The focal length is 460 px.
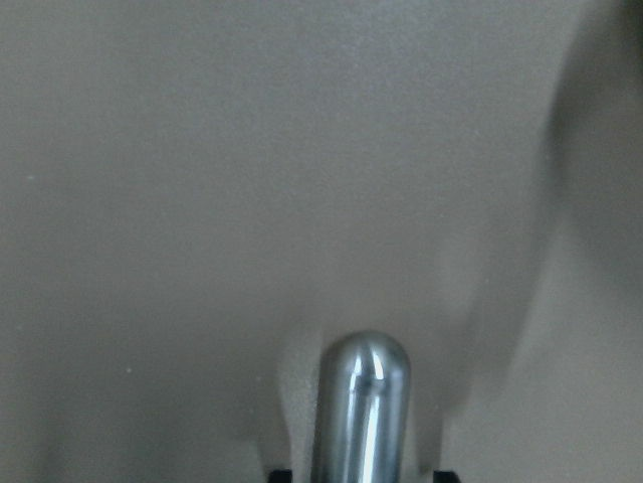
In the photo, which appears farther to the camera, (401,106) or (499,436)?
(499,436)

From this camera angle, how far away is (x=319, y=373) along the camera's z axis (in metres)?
0.149

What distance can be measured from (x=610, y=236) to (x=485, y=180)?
0.046m

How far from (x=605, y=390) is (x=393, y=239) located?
93mm

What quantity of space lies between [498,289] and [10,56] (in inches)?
6.19

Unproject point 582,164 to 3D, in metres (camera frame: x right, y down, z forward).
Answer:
(0.080, -0.023, 0.144)

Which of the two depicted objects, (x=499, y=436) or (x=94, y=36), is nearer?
(x=94, y=36)

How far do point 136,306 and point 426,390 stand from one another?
0.096 metres

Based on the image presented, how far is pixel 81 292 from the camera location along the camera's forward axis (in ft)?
0.454

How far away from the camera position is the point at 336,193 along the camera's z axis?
0.139 m

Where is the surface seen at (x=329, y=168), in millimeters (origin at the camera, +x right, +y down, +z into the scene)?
(2, -21, 138)

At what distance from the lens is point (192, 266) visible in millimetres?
140

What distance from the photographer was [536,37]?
0.136 m

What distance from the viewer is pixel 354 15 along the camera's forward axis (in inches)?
5.13

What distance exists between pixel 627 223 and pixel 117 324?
0.536 feet

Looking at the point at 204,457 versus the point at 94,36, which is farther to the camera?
the point at 204,457

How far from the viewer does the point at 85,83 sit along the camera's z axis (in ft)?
0.419

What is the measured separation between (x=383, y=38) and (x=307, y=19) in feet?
0.072

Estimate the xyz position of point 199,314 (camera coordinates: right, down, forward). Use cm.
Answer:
(-3.8, 2.3, 14.2)

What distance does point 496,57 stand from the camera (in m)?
0.136

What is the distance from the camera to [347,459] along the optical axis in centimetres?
13.9
